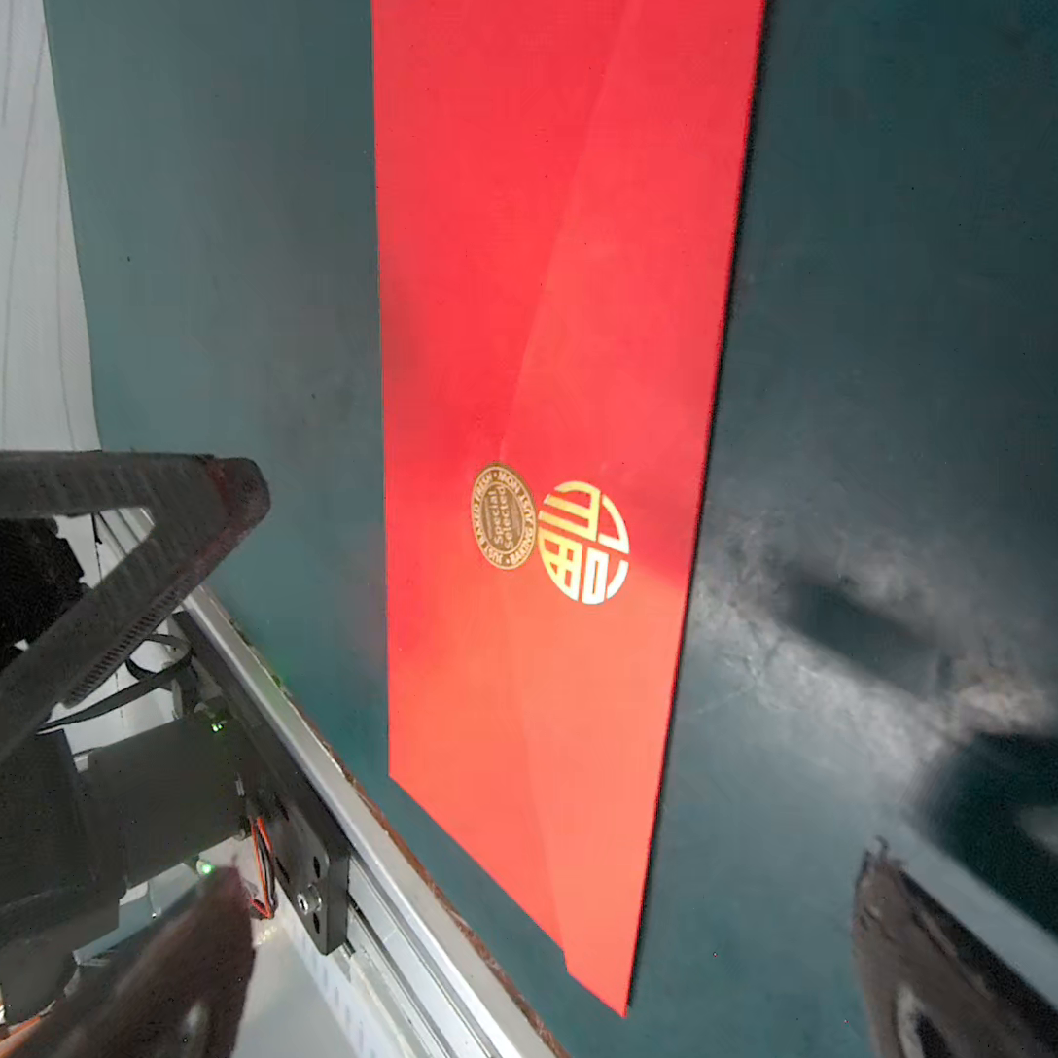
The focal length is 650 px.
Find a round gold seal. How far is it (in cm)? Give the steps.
Pixel: (499, 495)
Edges: (503, 465), (503, 568)
Apparent size = 568 - 465 = 103 px
Physical size ≈ 2.4 cm
Distance = focal length * physical size / apparent size = 650 * 2.4 / 103 = 15.1 cm
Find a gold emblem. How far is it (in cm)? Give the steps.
Pixel: (583, 556)
Edges: (583, 482), (583, 603)
Apparent size = 603 - 482 = 121 px
Physical size ≈ 2.6 cm
Distance = focal length * physical size / apparent size = 650 * 2.6 / 121 = 14.0 cm
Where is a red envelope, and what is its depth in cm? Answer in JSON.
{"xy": [564, 82], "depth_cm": 12.7}
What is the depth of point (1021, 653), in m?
0.09
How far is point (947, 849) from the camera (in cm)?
10.2
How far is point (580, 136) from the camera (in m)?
0.13
